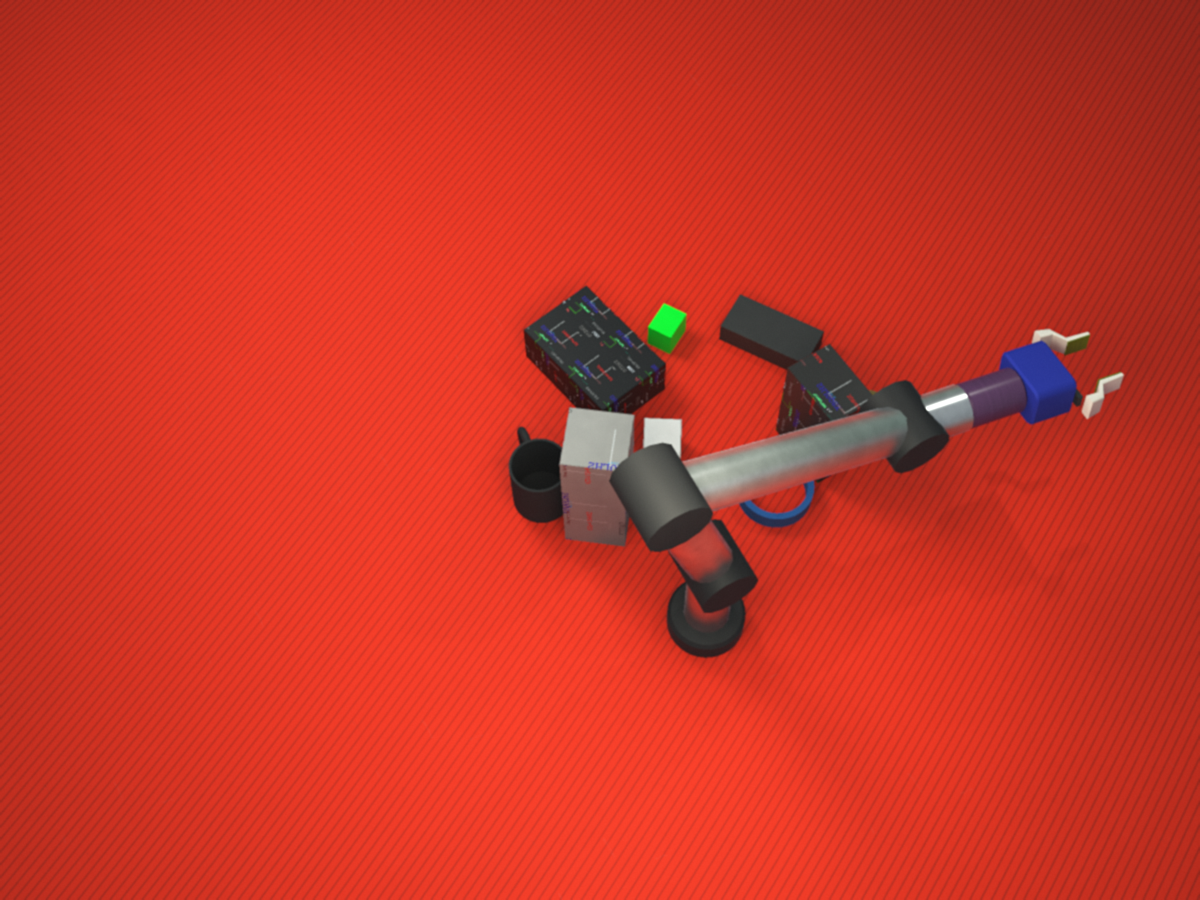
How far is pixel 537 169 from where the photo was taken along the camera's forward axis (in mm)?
2036

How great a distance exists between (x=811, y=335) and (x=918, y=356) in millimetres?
144

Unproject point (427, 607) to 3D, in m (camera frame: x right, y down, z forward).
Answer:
(-0.203, 0.185, 1.734)

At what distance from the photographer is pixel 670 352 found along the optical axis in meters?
1.890

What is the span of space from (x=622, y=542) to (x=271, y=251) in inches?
25.13

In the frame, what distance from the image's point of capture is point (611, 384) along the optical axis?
5.900 ft

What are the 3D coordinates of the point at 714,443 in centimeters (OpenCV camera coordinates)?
(14.2, -0.8, 183.2)

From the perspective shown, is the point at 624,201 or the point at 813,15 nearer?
the point at 624,201

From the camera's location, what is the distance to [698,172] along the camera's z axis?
203.0cm

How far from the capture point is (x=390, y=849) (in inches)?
63.09

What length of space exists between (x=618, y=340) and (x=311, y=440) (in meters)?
0.403

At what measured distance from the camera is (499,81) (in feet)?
6.925

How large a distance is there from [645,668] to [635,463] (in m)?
0.432

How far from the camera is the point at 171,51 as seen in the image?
7.036 feet

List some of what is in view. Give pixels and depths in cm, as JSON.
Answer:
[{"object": "block", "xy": [666, 328], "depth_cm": 186.4}]

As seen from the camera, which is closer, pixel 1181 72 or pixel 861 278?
pixel 861 278

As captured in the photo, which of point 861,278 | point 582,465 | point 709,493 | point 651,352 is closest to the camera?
point 709,493

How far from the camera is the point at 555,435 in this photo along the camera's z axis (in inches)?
72.43
